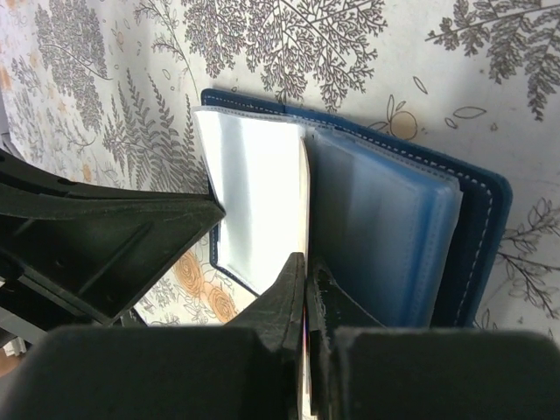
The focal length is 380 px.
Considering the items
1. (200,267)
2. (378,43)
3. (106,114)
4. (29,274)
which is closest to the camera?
(378,43)

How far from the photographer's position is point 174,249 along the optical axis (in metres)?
0.207

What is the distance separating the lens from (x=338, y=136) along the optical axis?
0.439 ft

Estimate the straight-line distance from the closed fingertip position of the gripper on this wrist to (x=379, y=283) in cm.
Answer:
3.5

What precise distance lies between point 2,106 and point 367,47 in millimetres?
648

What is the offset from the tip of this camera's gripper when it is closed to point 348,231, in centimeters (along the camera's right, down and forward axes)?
(1.3, -1.2, -1.7)

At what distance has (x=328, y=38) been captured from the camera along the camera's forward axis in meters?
0.138

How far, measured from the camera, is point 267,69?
164 millimetres

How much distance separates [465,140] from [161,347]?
107 millimetres

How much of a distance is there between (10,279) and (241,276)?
10.5 centimetres

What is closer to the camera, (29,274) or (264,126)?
(264,126)

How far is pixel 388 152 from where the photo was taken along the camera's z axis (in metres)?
0.122

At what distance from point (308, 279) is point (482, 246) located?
51 mm

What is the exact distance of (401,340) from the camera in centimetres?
3.2

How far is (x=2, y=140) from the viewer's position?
0.617m

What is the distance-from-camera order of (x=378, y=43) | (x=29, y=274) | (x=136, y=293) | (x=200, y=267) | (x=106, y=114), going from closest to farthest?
(x=378, y=43) → (x=29, y=274) → (x=136, y=293) → (x=200, y=267) → (x=106, y=114)

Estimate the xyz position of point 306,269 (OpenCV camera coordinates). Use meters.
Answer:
(0.009, 0.020, 0.128)

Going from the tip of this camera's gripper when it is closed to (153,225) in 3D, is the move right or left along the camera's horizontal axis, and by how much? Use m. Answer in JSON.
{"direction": "left", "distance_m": 0.075}

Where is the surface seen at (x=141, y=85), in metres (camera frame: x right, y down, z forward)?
(-0.088, -0.080, 0.249)

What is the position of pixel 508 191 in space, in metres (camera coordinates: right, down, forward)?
(0.064, -0.005, 0.101)

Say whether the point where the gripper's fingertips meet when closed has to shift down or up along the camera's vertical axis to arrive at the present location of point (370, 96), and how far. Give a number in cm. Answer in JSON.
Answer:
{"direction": "up", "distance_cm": 6.0}

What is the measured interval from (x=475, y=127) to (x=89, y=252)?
18.2 cm

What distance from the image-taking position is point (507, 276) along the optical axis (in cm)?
11.1

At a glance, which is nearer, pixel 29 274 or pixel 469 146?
pixel 469 146

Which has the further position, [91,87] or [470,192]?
[91,87]

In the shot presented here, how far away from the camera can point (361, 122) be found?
0.136m
